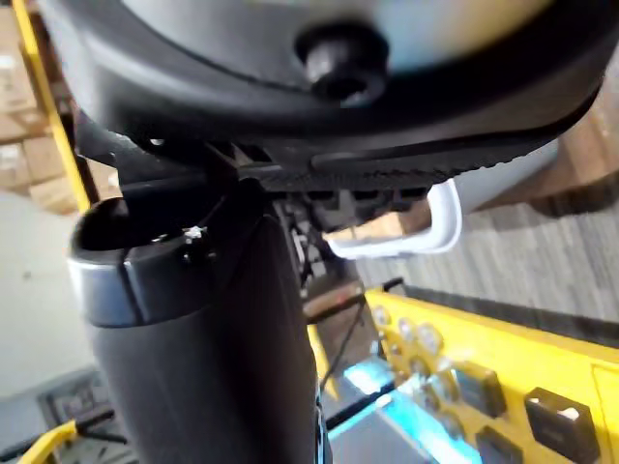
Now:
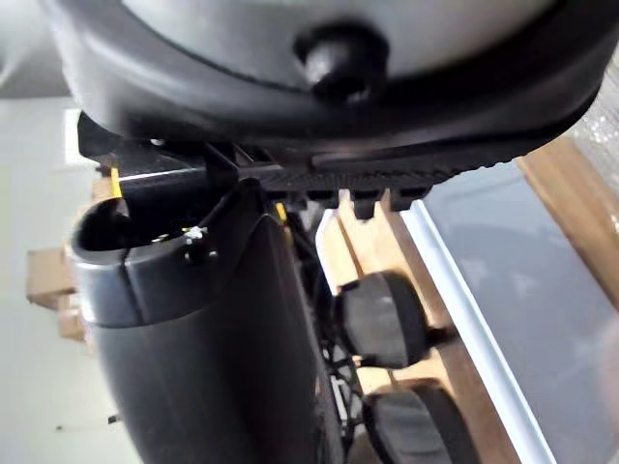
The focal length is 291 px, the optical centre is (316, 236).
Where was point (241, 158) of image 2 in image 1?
on the gripper
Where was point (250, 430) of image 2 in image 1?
on the gripper
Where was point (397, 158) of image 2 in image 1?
on the gripper
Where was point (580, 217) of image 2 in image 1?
out of view
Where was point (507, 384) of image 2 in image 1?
hidden
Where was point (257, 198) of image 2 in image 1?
on the gripper
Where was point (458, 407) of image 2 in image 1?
hidden
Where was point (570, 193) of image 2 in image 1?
out of view
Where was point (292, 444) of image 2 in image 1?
on the gripper
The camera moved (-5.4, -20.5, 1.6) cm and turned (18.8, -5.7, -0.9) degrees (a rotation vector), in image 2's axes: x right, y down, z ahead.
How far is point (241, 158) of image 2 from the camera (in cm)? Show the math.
Match in image 1: it moves with the camera, so can't triangulate
Estimated depth ≈ 6.8 cm
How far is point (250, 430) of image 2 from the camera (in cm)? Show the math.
Match in image 1: it moves with the camera, so can't triangulate
Estimated depth ≈ 6.2 cm
